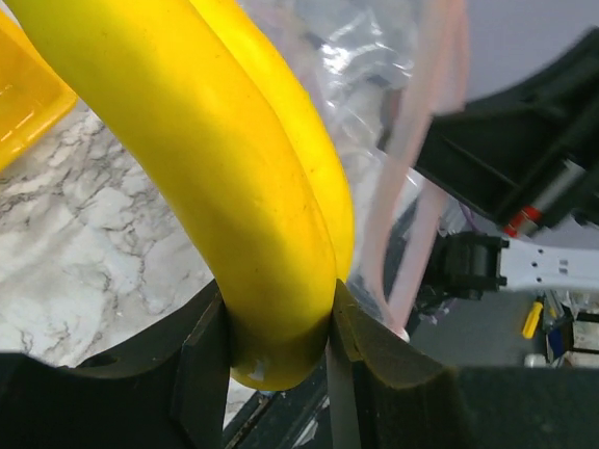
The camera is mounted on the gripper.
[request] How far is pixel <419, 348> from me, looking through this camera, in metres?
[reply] 0.639
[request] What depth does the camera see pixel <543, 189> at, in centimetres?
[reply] 20.6
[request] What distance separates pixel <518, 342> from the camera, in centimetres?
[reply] 83.0
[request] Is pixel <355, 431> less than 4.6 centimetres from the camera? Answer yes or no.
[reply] No
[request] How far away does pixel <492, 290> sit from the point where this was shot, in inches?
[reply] 19.6
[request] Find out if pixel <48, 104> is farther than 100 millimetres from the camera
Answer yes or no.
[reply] Yes
